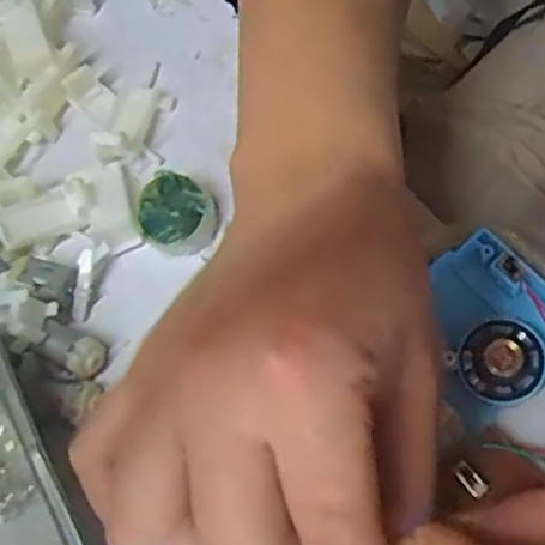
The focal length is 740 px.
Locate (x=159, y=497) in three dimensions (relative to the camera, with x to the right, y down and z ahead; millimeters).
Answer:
(-28, 56, 189)

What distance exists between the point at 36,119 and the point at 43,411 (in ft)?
0.45

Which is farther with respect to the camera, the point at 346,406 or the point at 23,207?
the point at 23,207

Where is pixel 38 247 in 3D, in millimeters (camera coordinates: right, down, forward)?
(-103, -11, 343)

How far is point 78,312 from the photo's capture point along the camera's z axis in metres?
0.33

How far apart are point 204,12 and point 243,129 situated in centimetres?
14.7

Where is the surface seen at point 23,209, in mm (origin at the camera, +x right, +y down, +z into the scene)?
(-107, -27, 334)

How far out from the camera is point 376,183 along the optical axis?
0.704 ft

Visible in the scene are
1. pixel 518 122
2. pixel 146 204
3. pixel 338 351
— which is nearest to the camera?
pixel 338 351

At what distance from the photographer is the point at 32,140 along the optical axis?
0.36 metres

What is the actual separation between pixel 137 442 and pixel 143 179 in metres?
0.17

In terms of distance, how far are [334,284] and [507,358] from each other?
0.307 feet

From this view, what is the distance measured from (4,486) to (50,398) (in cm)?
3.7

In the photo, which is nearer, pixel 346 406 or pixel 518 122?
pixel 346 406

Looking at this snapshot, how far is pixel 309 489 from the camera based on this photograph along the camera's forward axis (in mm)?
173

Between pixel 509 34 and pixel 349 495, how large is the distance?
35.0 centimetres

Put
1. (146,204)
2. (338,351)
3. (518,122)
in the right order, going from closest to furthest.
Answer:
(338,351) → (146,204) → (518,122)

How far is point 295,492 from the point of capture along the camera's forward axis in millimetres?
175

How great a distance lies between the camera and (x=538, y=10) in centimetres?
42.7

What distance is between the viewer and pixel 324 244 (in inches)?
7.63

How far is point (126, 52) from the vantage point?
379 mm

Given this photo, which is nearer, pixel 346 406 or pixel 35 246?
pixel 346 406

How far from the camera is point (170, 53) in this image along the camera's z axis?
1.219ft
